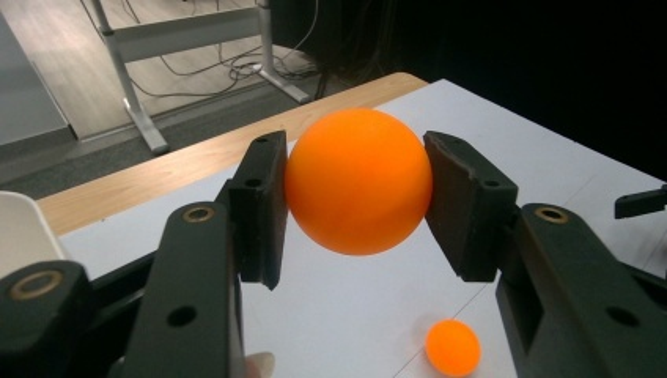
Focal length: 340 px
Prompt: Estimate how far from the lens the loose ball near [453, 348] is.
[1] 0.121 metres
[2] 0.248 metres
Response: 2

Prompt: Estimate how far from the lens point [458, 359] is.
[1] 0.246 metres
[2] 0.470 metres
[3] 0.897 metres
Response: 1

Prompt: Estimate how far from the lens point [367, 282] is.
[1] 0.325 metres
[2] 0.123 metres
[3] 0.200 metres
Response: 1

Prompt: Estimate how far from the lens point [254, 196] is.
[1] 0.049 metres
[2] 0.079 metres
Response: 2

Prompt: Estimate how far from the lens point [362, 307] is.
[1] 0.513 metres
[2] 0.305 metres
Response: 2

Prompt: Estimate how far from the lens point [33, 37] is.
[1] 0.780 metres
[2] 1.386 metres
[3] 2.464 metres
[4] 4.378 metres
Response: 3

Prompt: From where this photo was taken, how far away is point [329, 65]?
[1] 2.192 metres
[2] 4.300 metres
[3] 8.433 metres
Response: 1

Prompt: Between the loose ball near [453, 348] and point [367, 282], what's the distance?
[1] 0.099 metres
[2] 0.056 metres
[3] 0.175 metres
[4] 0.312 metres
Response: 1

